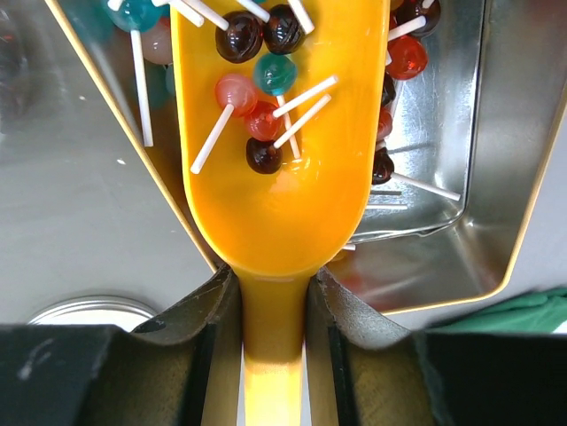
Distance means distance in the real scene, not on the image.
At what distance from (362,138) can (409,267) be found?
0.108m

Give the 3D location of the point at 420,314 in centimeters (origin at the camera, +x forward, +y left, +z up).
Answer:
(34.4, -13.7, -9.8)

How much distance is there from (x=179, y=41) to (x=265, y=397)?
120 mm

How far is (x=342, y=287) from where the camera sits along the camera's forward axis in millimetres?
107

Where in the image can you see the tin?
(434, 134)

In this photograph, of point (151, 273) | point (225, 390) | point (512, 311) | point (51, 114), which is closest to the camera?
point (225, 390)

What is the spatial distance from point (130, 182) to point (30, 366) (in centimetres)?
14.2

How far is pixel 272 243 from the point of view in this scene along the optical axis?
0.116 meters

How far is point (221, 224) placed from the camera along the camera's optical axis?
0.115 meters

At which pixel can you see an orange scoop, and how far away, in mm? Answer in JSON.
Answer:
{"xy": [283, 177], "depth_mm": 134}

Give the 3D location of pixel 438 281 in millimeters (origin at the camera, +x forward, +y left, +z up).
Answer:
(186, -84, -35)

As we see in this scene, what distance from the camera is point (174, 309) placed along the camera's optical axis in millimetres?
89

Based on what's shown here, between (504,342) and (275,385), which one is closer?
(504,342)

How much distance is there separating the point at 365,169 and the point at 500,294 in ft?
1.155

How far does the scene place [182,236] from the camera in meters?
0.191

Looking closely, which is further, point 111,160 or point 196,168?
point 111,160

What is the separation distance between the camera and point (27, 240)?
163mm

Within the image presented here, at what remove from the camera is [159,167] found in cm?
13.4

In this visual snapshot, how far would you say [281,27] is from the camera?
103 mm
